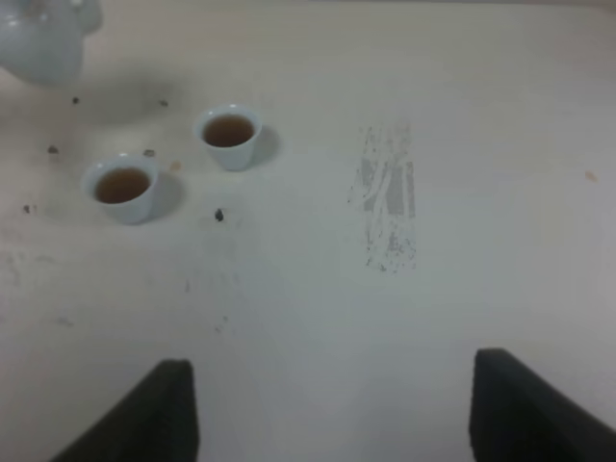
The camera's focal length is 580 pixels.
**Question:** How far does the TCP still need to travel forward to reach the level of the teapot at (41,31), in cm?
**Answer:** 33

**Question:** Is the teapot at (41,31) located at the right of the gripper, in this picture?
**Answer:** no

